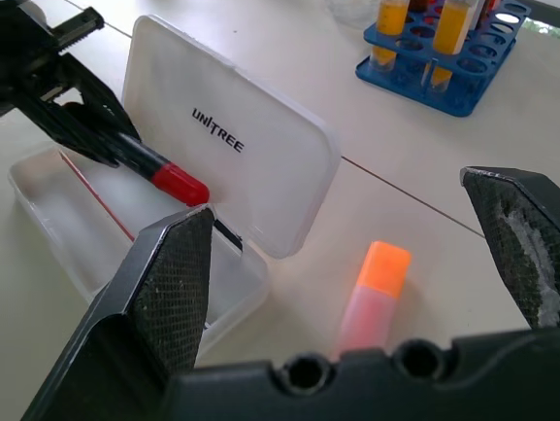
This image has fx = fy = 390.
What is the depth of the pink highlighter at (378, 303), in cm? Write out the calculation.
True size ≈ 2.7 cm
Opposite edges: (351, 296), (394, 308)
Apparent size = √((394 - 351)² + (308 - 296)²) = 45 px
Depth = focal length · true size / apparent size = 390 · 2.7 / 45 = 23.4 cm
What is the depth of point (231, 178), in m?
0.236
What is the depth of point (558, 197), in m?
0.069
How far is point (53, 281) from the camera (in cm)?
22.9
